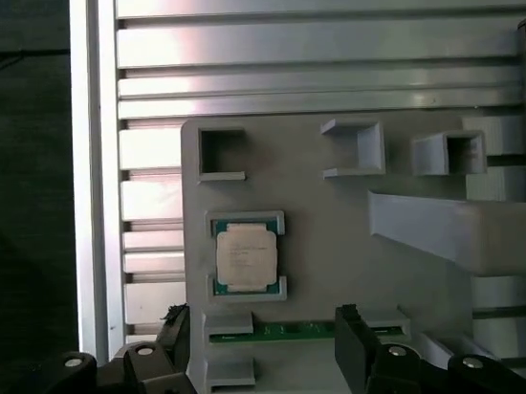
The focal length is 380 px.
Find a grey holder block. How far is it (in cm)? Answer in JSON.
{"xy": [491, 238], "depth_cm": 14.9}
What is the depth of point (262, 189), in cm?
28.9
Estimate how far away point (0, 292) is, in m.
1.111
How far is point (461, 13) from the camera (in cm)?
30.2
